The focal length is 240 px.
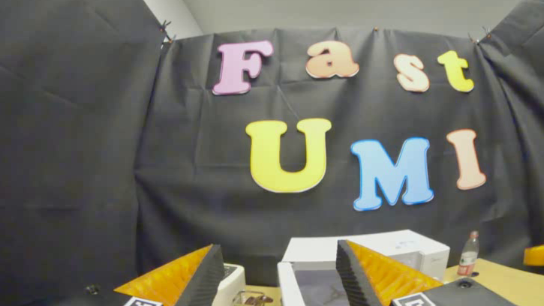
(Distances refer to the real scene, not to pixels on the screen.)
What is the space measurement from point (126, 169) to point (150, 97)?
18.20 inches

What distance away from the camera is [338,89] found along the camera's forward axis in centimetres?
102.3

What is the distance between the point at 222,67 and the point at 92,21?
2.357 feet

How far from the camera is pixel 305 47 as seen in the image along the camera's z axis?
3.683 feet

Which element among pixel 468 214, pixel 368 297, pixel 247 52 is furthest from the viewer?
pixel 247 52

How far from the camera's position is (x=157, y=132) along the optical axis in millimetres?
1027

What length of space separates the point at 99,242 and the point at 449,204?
143.6 centimetres

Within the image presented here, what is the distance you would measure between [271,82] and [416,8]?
2.410 m

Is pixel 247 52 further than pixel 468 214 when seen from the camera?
Yes

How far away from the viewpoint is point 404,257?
49.2 cm

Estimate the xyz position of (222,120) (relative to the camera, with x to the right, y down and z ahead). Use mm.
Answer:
(-219, -161, 1031)

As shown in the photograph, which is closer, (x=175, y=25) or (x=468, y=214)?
(x=468, y=214)

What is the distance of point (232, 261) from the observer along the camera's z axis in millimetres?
867

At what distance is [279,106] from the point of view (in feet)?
3.374

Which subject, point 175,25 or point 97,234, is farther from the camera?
point 175,25

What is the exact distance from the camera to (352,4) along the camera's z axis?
2106 mm

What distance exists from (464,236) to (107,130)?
162.1 cm

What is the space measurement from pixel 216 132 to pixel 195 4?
7.906 ft

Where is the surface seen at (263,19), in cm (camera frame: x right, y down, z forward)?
(-10.9, -185.4, 251.6)

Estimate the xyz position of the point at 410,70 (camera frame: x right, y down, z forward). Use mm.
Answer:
(704, -460, 1000)

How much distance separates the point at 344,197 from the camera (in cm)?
89.4

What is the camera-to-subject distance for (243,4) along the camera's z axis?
2.286m

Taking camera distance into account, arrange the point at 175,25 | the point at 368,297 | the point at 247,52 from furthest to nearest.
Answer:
the point at 175,25, the point at 247,52, the point at 368,297
